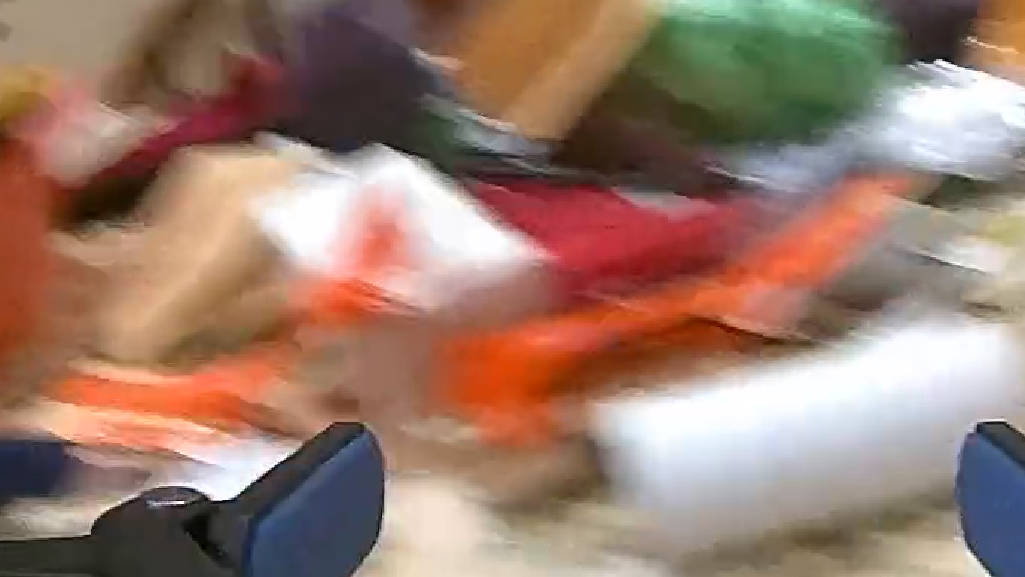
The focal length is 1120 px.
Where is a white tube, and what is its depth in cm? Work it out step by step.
Location: (817, 423)
Edge pixels: (795, 352), (848, 525)
Apparent size = √((848 − 795)² + (525 − 352)²) = 181 px
Physical size ≈ 4.4 cm
Depth = focal length × physical size ÷ apparent size = 1120 × 4.4 ÷ 181 = 27.2 cm
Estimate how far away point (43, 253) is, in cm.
47.6
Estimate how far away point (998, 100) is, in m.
0.42
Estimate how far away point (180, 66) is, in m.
1.52
